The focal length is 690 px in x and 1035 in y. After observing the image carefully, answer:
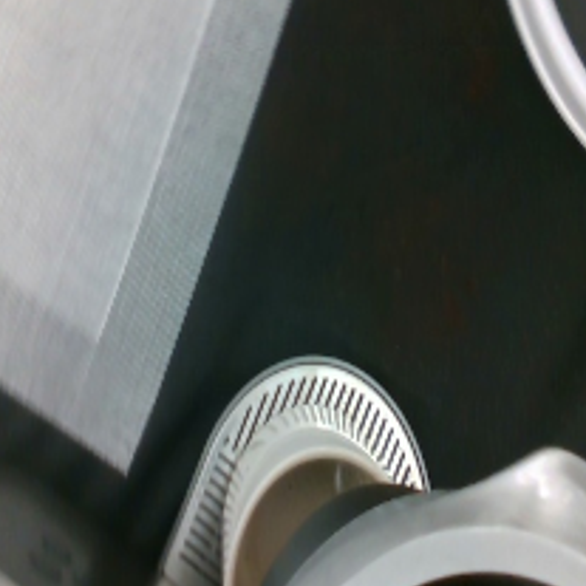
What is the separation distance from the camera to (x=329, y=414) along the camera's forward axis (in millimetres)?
409

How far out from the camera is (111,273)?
433mm

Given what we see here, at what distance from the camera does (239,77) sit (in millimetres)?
438

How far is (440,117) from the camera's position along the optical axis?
0.449m

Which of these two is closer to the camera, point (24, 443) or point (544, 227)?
point (24, 443)

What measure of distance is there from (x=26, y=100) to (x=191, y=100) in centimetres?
9.8

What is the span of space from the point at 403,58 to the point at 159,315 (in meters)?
0.189

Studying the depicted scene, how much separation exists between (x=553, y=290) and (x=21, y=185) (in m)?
0.339

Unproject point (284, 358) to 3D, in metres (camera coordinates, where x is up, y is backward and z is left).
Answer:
(-0.028, -0.440, 0.005)

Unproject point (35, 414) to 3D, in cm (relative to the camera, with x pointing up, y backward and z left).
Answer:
(-4.9, -42.7, 15.6)

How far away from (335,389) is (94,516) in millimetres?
154

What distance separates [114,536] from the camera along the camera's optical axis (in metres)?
0.418

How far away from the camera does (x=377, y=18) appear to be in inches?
17.52

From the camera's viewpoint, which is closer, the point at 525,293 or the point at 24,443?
the point at 24,443

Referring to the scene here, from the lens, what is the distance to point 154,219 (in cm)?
43.5

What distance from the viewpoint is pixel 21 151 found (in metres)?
0.429

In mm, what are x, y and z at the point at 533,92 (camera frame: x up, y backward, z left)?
(87, -454, -156)

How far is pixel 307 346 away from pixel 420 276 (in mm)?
80

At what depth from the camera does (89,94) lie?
0.432 m

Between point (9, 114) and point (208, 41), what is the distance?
0.402 feet
